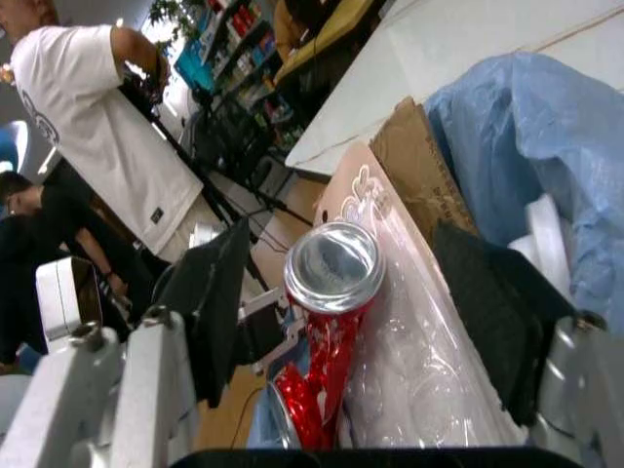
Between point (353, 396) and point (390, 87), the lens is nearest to point (353, 396).
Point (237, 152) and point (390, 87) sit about 283.7 centimeters from each other.
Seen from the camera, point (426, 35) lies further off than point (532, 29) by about 22.9 centimeters.
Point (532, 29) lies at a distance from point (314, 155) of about 43.8 centimeters.
